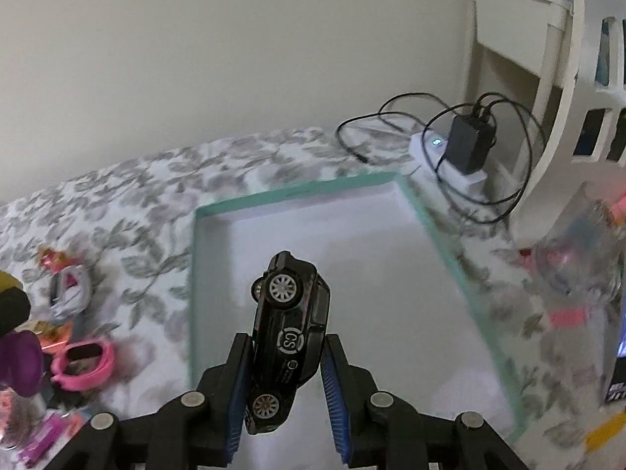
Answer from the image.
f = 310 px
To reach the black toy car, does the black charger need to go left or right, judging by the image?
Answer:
Left.
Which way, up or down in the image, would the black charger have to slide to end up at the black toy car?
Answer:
Down.
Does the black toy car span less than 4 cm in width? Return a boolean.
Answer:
True
